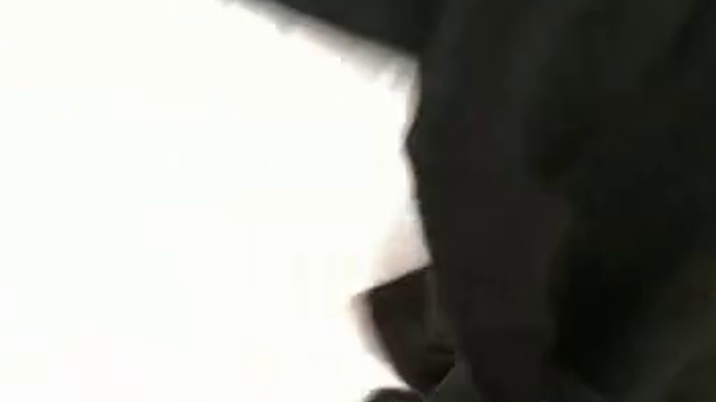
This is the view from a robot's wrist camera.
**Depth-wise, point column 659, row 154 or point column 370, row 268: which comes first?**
point column 659, row 154

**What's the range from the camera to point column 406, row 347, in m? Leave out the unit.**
0.198

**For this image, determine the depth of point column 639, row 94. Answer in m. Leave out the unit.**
0.180

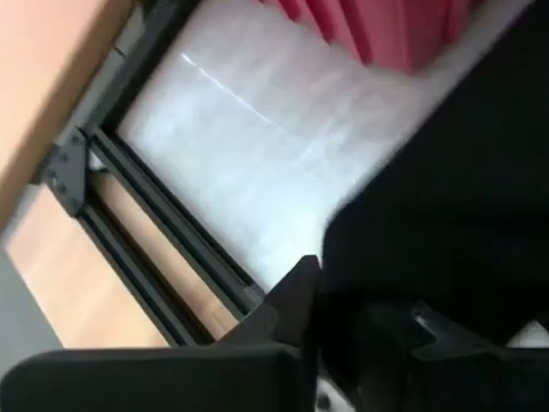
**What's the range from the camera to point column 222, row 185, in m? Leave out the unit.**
0.292

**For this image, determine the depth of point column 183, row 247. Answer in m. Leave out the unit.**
0.292

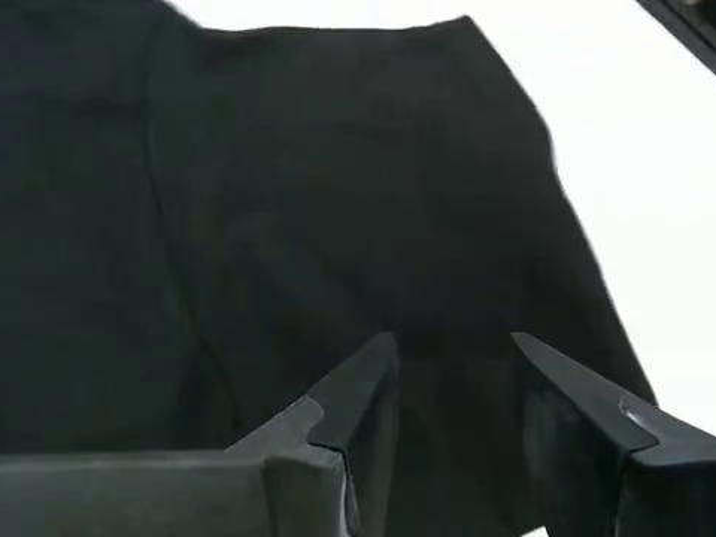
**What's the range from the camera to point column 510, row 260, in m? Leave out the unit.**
0.191

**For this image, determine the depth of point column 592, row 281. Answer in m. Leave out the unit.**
0.189

